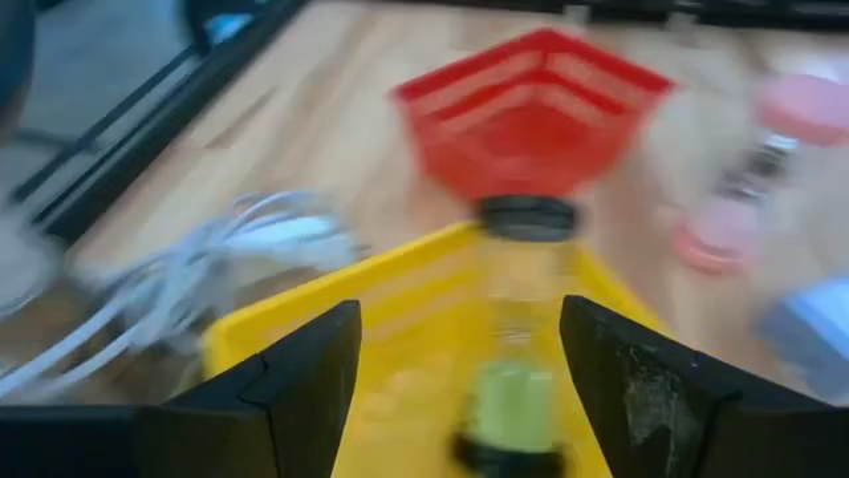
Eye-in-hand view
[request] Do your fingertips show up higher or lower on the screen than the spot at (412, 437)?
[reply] Higher.
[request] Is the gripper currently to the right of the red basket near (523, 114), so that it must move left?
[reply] Nope.
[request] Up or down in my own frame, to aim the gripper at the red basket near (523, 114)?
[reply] up
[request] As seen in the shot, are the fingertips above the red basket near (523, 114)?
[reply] Nope.
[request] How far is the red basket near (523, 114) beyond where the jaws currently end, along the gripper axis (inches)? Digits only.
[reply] 10.4
